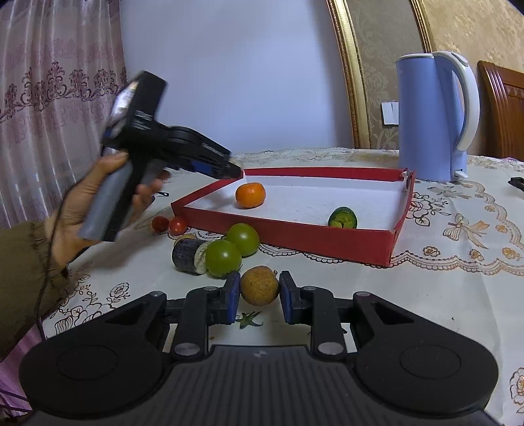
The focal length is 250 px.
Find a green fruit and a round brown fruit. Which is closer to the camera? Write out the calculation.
Green fruit: pixel (242, 235), depth ≈ 24.3 cm
Round brown fruit: pixel (259, 283), depth ≈ 12.8 cm
Compare the depths: 12.8 < 24.3
Closer to the camera: round brown fruit
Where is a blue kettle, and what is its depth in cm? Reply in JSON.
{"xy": [437, 130], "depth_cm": 31.2}
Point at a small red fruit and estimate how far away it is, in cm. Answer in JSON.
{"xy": [159, 223], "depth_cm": 35.2}
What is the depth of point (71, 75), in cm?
84.9
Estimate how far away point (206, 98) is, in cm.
111.7
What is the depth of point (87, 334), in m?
0.052
